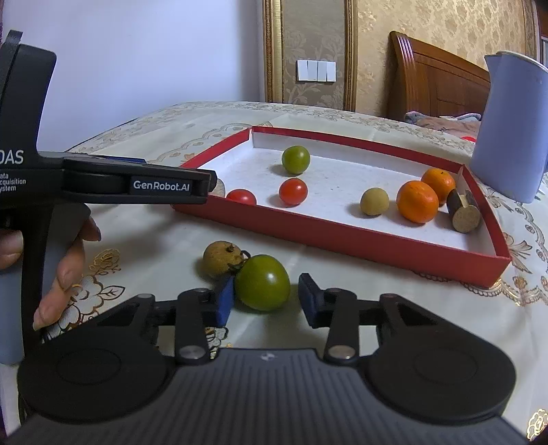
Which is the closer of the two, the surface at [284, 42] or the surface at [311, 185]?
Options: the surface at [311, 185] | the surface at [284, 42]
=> the surface at [311, 185]
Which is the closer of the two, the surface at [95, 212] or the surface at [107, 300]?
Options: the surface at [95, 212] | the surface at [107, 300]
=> the surface at [107, 300]
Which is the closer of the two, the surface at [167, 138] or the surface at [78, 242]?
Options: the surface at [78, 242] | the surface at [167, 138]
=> the surface at [78, 242]
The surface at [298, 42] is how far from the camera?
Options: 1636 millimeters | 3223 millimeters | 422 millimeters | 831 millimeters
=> 831 millimeters
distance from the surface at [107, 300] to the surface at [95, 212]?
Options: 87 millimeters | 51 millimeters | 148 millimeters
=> 148 millimeters
